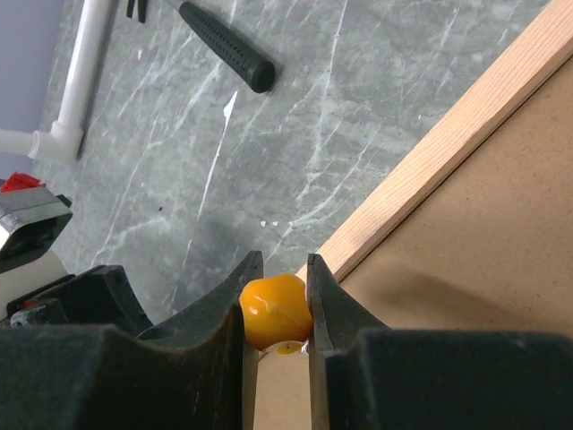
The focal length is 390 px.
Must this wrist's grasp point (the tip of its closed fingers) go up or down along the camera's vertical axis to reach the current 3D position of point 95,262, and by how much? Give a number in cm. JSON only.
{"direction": "down", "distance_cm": 3.3}

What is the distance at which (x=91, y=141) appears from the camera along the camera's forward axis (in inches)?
18.44

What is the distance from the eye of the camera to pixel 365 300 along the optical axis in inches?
6.98

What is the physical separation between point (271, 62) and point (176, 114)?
116 millimetres

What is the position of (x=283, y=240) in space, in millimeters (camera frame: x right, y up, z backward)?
(-2, -15, -230)

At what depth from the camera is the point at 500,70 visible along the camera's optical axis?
0.441 feet

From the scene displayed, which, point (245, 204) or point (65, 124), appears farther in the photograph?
point (65, 124)

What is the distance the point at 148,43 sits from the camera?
1.241ft

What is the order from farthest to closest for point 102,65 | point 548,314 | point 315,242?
point 102,65
point 315,242
point 548,314

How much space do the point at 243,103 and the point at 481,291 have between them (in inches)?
7.57

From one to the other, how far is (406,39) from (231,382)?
17.1cm

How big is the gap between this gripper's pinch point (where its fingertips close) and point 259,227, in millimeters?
98

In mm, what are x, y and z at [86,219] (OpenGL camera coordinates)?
(-234, -5, -463)

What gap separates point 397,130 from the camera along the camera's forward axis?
7.13 inches

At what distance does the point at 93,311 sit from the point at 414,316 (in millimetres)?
199

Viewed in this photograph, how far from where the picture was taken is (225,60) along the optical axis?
26.7 centimetres

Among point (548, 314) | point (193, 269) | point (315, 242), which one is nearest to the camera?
point (548, 314)

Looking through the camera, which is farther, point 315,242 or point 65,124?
point 65,124

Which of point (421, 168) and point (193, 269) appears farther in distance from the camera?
point (193, 269)

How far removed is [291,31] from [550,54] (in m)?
0.154

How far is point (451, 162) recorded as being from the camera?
0.147 meters

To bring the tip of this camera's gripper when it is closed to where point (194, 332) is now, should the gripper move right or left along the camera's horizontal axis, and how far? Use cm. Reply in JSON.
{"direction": "left", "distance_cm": 1.8}

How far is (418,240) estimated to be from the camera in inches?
6.37

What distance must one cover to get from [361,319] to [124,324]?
0.699 ft

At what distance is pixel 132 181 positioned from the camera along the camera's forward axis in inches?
15.04

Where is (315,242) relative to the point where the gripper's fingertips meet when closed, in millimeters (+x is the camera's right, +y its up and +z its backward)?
(16, 3, -63)

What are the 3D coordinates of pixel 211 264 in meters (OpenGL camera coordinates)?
(-0.053, -0.035, -0.278)
